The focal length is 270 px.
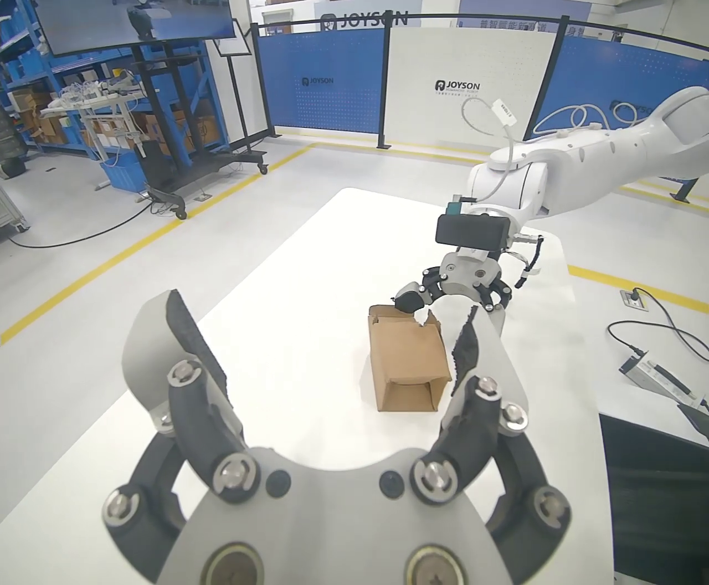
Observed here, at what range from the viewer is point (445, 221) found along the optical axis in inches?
11.08

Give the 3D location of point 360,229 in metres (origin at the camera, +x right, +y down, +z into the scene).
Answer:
(0.053, -0.166, 0.647)

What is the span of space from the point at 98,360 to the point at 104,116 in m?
2.232

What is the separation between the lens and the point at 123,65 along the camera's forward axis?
6.934 feet

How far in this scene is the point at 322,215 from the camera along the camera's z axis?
695mm

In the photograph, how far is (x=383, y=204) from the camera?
74.2 centimetres

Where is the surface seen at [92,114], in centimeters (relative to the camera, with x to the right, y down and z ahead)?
(-217.8, -162.0, 212.2)

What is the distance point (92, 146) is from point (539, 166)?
4309 mm

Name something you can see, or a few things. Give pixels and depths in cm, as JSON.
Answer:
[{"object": "carton", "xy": [406, 355], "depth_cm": 30.4}]

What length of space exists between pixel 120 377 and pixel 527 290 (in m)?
1.405

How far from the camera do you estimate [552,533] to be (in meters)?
0.053

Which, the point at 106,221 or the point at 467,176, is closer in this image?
the point at 106,221

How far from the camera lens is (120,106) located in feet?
5.981

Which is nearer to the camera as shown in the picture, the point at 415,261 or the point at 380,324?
the point at 380,324

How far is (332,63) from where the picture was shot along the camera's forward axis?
8.745ft

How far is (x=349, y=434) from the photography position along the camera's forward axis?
0.319 m

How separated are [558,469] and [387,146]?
3334mm

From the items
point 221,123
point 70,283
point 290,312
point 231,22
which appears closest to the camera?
point 290,312
